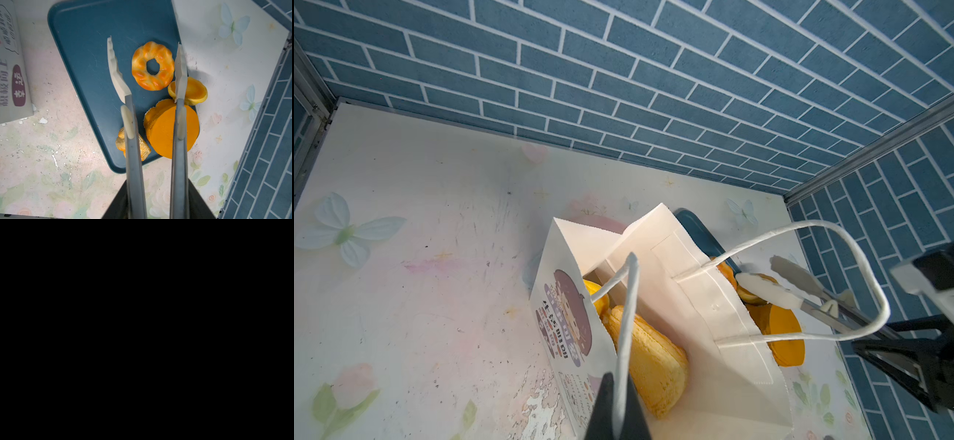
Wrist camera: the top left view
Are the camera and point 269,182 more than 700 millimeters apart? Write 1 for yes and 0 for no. 0
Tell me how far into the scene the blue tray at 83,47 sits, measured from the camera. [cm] I'd say 29.2 centimeters.
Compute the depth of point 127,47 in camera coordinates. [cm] It's about 30.5 centimeters away.
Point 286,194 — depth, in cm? The camera is 32.5 centimeters from point 286,194.
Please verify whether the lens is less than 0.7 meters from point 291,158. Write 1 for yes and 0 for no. 1
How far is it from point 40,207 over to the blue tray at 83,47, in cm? 37.9 centimeters or so.
